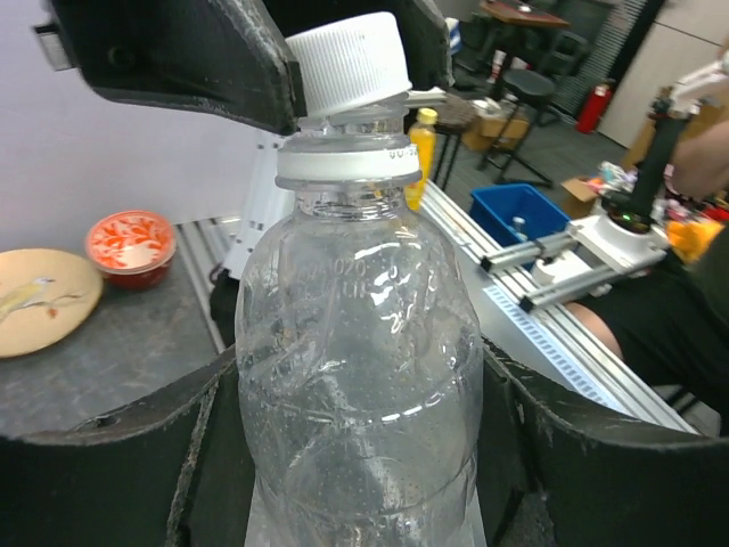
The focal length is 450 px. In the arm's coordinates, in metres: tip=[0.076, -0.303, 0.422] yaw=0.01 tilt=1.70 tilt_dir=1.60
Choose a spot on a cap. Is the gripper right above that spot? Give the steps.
Cap: at (353, 63)
Spot straight below the gripper: (366, 330)
Offset right in the picture ≈ -0.014 m
Offset up in the picture ≈ -0.013 m (measured in the arm's xy plane; from this camera angle, the point appears above the landing spot)
Picture right, in the arm's axes = (cos(yaw), sin(yaw)) = (cos(0.01), sin(0.01)) = (1.000, 0.010)
Picture up, in the arm's axes = (-sin(yaw), cos(yaw)) = (-0.010, 1.000)
Move = offset right * picture right + offset up * picture up = -0.014 * (1.000, 0.010) + (-0.013) * (-0.010, 1.000) = (-0.014, -0.013) m
Goal = tip + move = (0.076, -0.303) + (-0.014, -0.013) = (0.062, -0.316) m
Length of the move = sqrt((-0.014)^2 + (-0.013)^2) = 0.019 m
Lined up (within 0.02 m)? 0.019 < 0.02, so yes
